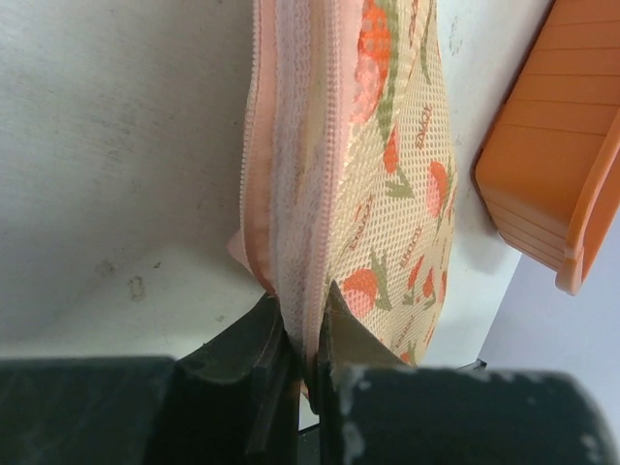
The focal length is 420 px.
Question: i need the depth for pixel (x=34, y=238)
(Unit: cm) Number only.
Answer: 13.3

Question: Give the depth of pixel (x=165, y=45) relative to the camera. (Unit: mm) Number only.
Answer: 142

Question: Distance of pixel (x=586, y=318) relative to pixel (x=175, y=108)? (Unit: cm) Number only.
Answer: 74.9

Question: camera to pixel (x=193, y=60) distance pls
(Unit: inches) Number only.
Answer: 6.0

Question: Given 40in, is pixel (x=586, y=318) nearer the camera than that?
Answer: Yes.

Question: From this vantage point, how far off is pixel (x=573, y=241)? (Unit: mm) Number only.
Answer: 314

